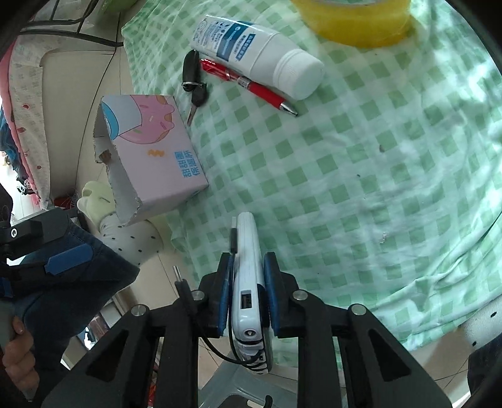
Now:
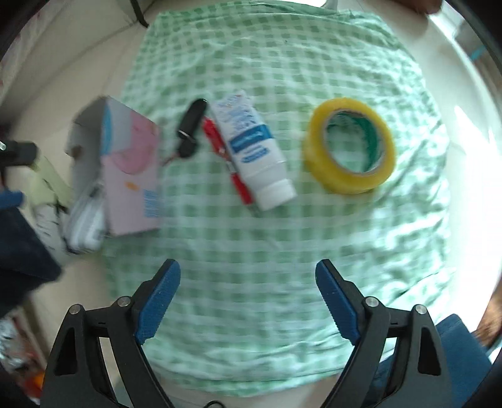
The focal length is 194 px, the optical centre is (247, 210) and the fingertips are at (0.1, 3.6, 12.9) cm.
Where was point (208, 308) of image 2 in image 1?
[289, 258]
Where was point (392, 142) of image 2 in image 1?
out of view
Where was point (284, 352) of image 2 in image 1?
[399, 300]
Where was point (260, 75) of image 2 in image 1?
[225, 1]
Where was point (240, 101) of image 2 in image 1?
[208, 21]
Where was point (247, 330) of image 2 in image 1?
[345, 276]
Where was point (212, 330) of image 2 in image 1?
[303, 288]
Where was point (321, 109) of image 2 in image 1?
out of view
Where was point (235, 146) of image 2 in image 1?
[223, 54]
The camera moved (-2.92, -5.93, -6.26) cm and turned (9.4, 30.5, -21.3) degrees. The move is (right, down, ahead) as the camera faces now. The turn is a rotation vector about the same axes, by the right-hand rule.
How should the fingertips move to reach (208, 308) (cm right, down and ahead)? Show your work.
Match in image 1: (289, 258)
Lens distortion: too large to triangulate
Estimated depth ≈ 23.8 cm
Right of the camera ≈ -5.3 cm
Down from the camera ≈ 13.5 cm
Offset = (right, down, depth) − fingertips = (-5.3, 13.5, 23.8) − (0.1, 3.6, 12.9) = (-5.4, 9.9, 10.9) cm
Between the fingers? no
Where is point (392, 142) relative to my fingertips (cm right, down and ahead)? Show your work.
Match in image 1: out of view, so can't triangulate
Estimated depth ≈ 17.2 cm
Right of the camera ≈ 17.3 cm
Down from the camera ≈ -8.1 cm
Offset = (right, down, depth) − fingertips = (17.3, -8.1, 17.2) − (0.1, 3.6, 12.9) = (17.2, -11.7, 4.3) cm
Between the fingers? no
